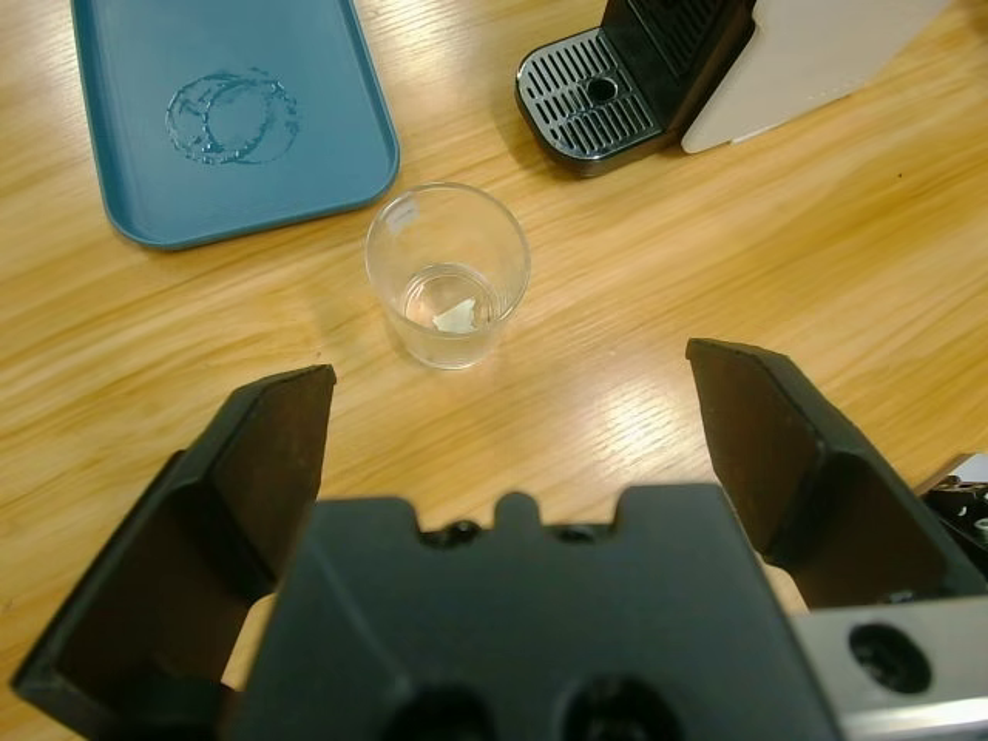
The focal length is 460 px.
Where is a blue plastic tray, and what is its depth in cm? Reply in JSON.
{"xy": [238, 111], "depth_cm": 28.1}
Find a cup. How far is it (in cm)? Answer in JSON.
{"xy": [448, 258], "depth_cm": 28.0}
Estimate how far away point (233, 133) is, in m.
0.279
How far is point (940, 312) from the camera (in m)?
0.327
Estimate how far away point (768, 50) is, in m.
0.233
